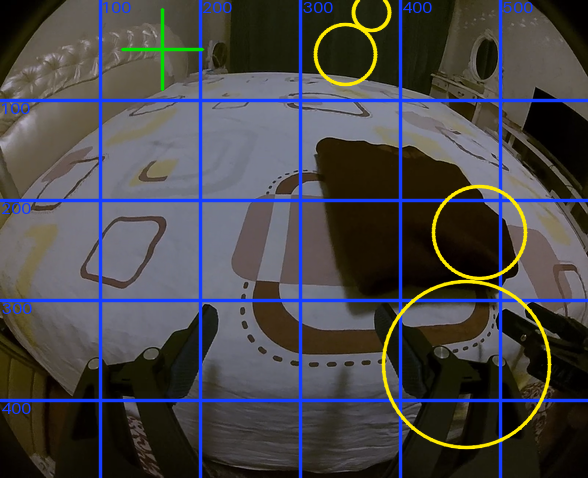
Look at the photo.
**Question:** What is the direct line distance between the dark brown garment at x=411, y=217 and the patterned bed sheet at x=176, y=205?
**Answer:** 268 millimeters.

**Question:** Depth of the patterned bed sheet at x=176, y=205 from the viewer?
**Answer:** 257 millimeters.

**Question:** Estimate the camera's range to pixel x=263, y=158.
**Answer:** 332 millimeters.

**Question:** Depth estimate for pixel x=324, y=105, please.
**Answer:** 562 millimeters.

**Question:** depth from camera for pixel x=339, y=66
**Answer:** 2052 millimeters.

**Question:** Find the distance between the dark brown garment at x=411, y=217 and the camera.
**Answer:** 190 millimeters.

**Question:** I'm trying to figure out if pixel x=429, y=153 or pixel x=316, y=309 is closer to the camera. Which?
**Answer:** Pixel x=316, y=309.

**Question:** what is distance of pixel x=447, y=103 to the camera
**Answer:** 1810 millimeters.

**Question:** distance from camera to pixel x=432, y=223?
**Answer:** 179 millimeters.

